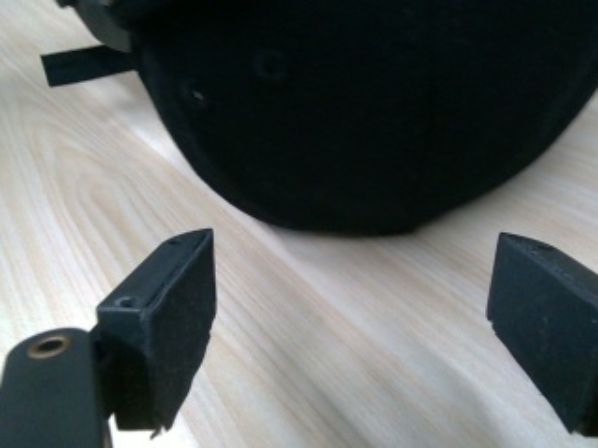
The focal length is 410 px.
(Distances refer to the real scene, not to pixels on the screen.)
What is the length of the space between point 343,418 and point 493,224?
8.8 cm

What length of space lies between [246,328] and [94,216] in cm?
10.2

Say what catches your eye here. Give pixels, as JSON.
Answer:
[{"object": "cap", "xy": [366, 92]}]

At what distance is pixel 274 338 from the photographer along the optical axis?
0.137 metres

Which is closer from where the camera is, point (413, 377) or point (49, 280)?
point (413, 377)

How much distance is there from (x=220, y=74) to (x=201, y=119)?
0.051 feet

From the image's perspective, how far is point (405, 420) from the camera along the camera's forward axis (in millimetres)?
113

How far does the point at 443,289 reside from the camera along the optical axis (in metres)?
0.136

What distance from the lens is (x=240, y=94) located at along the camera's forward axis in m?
0.102

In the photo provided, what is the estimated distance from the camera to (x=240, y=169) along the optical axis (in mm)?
122

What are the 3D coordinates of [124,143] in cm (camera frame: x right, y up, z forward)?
(-9.6, 4.5, 22.9)

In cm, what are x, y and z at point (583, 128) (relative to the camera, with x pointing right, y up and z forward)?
(12.4, 4.2, 17.2)

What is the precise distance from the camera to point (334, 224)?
5.63 inches

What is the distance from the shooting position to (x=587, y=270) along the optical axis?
73mm

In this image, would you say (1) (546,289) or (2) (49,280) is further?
(2) (49,280)

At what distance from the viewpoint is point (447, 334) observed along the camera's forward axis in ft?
0.413

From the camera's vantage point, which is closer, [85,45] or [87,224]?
[87,224]

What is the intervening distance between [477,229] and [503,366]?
51 millimetres
